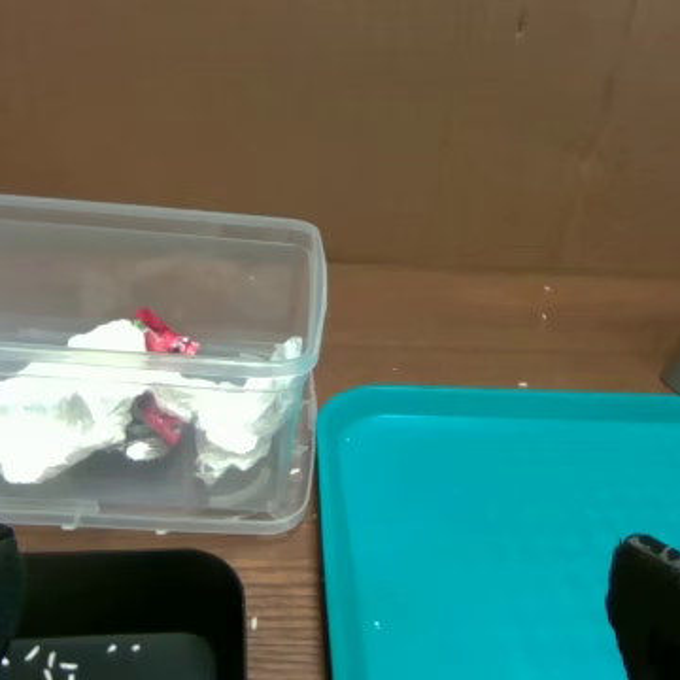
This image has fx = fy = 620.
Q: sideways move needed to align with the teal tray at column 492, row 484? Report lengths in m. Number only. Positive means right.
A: 0.100
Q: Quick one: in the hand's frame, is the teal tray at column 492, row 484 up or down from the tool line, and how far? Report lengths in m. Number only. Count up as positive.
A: -0.157
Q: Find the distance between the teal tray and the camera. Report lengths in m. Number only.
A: 0.353
